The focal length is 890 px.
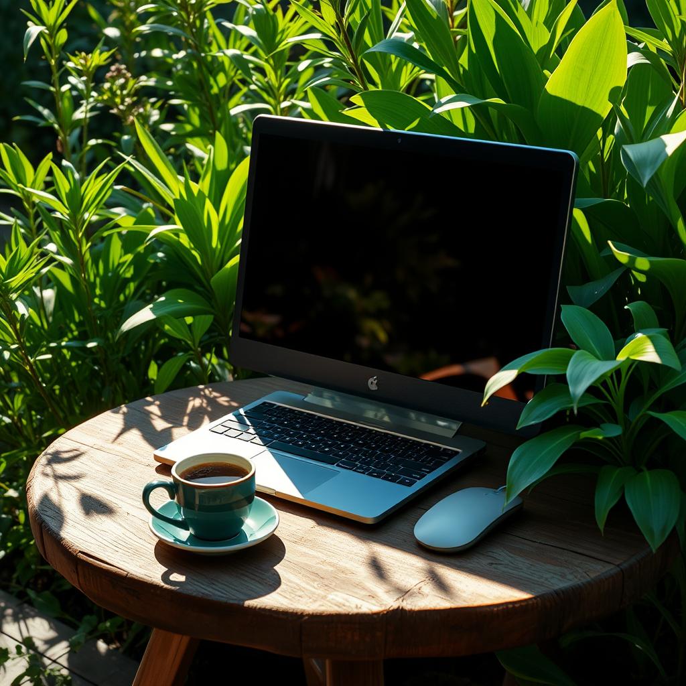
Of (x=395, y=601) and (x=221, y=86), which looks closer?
(x=395, y=601)

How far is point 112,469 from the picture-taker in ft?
4.23

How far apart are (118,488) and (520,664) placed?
0.67 metres

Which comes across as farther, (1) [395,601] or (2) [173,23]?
(2) [173,23]

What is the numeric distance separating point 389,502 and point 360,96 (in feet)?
2.01

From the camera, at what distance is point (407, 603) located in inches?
38.1

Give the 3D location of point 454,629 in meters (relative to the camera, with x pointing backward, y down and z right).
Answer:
(-0.96, 0.31, 0.12)

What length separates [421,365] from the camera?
1330 mm

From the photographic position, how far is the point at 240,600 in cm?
98

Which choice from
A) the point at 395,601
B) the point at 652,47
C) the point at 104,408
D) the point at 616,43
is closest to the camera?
the point at 395,601

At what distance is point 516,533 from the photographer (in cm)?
113

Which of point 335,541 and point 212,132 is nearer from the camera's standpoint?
point 335,541

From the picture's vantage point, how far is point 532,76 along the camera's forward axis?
127 cm

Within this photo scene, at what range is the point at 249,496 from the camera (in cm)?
108

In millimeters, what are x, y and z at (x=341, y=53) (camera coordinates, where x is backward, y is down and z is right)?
(-1644, -535, -2)

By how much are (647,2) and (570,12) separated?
12 cm

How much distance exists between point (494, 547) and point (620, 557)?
0.49 ft

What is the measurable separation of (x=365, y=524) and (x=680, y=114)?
0.69m

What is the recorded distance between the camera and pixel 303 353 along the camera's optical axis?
1.44 m

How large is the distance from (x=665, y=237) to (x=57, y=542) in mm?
917

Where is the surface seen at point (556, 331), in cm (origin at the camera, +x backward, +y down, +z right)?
(-122, -2, 29)

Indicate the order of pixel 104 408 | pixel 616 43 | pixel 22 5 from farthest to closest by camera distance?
1. pixel 22 5
2. pixel 104 408
3. pixel 616 43

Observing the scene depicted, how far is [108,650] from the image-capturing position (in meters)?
1.91
